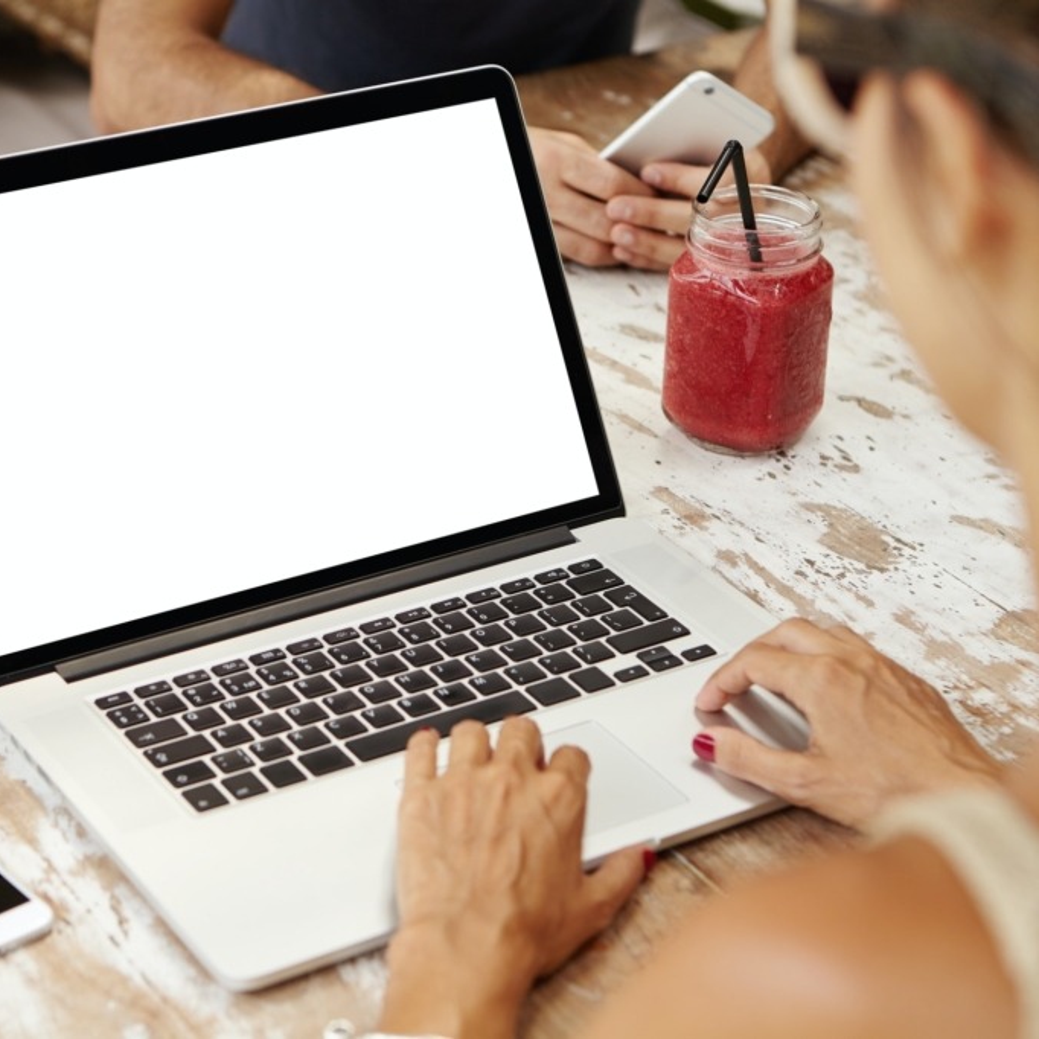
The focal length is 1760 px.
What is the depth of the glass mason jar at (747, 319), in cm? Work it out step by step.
Opposite edges: (759, 185), (740, 455)
Actual span ≈ 17.0 cm
Span in pixels = √((759 - 740)² + (455 - 185)²) = 271 px
Distance = focal length × actual span / span in pixels = 1760 × 17.0 / 271 = 110.4 cm
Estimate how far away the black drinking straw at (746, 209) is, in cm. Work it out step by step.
Opposite edges: (731, 140), (752, 261)
Actual span ≈ 7.6 cm
Span in pixels = √((752 - 731)² + (261 - 140)²) = 123 px
Distance = focal length × actual span / span in pixels = 1760 × 7.6 / 123 = 108.7 cm
